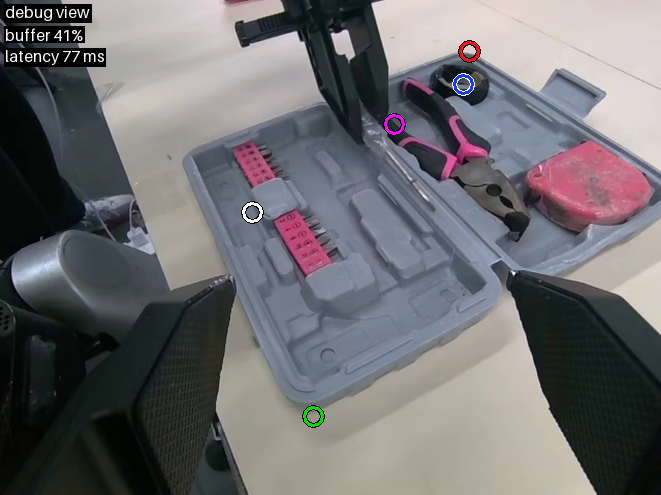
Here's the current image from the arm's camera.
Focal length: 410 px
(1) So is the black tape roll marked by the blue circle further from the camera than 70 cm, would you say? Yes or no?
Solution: No.
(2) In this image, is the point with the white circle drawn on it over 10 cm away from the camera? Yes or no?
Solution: Yes.
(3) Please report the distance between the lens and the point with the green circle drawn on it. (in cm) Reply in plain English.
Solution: The point with the green circle drawn on it has a depth from the camera of 18.9 cm.
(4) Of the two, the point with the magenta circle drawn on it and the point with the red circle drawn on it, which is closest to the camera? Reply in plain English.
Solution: The nearer to the camera, of the point with the magenta circle drawn on it and the point with the red circle drawn on it, is the point with the magenta circle drawn on it.
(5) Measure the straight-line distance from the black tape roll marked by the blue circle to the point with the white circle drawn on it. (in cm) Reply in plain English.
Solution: Going straight from the black tape roll marked by the blue circle to the point with the white circle drawn on it covers 19.6 cm.
